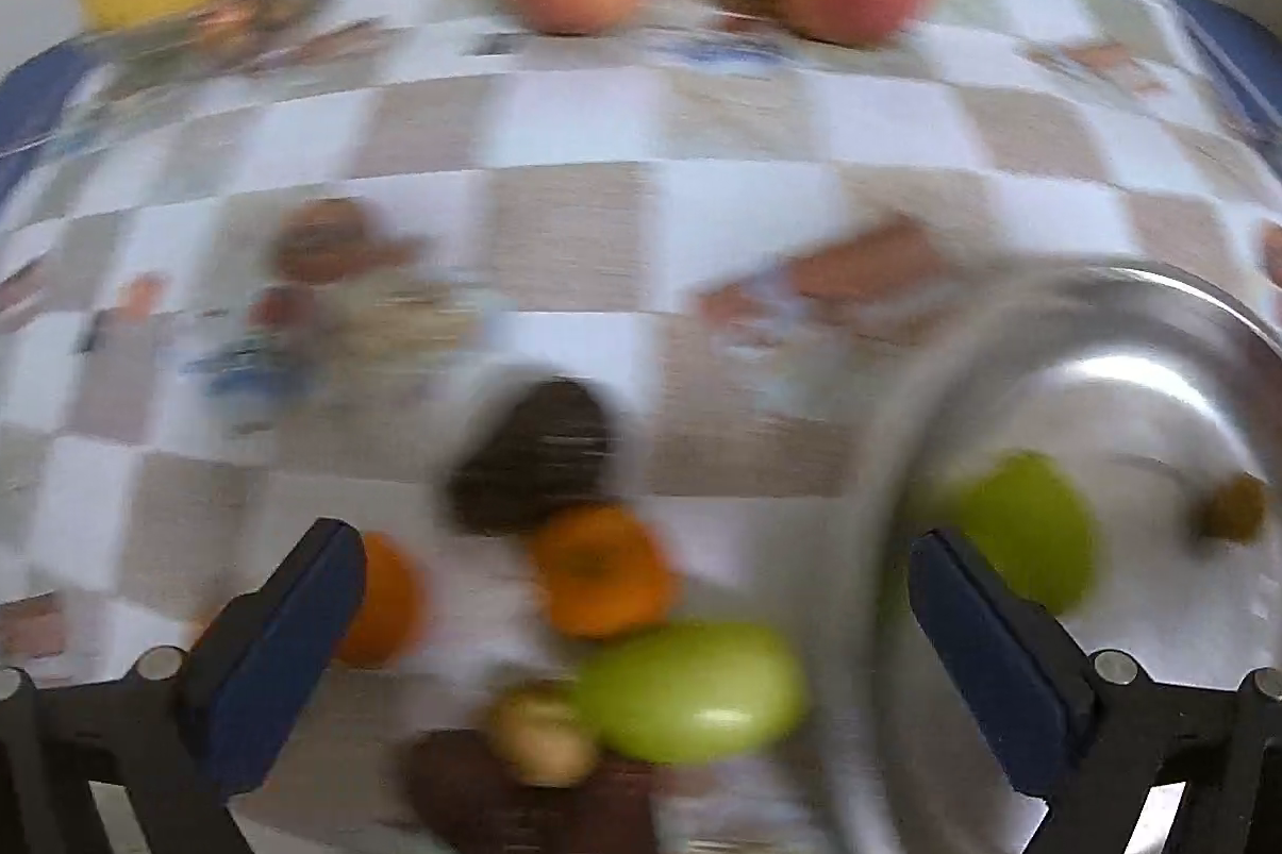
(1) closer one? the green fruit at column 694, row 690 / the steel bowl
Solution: The green fruit.
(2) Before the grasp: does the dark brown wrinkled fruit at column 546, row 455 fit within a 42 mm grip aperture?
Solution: Yes.
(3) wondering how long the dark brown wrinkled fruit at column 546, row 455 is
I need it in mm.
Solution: Approximately 50 mm.
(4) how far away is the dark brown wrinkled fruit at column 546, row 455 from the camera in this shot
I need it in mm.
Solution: Approximately 168 mm.
